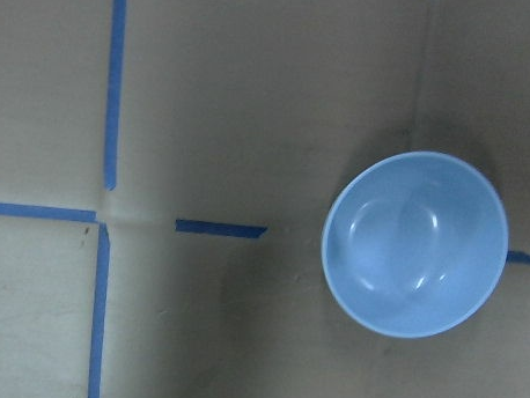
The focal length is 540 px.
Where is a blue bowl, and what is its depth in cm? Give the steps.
Pixel: (414, 241)
Opposite edges: (322, 244), (507, 244)
Apparent size = 507 - 322 = 185 px
Actual size ~ 13.5 cm
Depth = focal length * actual size / apparent size = 540 * 13.5 / 185 = 39.4 cm
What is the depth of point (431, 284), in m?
0.436
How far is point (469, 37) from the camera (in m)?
0.414
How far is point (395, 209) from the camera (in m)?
0.430
